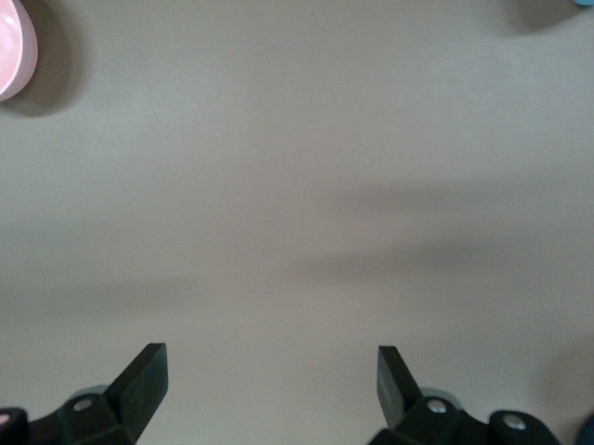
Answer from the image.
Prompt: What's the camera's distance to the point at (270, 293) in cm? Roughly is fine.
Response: approx. 45 cm

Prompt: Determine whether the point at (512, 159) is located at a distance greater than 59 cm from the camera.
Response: no

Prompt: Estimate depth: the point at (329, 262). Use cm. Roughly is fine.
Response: approx. 44 cm

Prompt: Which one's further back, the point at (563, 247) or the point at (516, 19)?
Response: the point at (563, 247)

